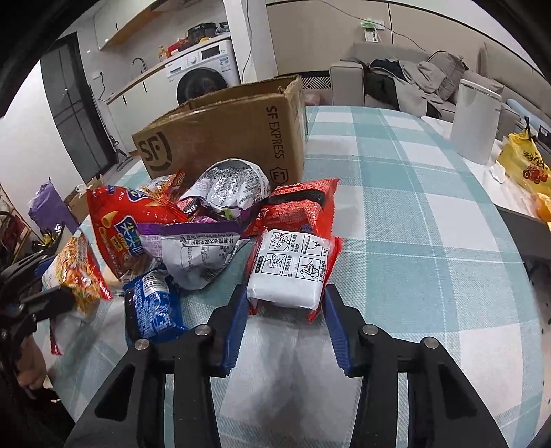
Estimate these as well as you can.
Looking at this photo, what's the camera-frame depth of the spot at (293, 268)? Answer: Roughly 118mm from the viewpoint.
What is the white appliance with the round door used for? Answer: washing clothes
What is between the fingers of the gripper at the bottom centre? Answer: a shiny silver and red packet
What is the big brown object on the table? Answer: a cardboard box
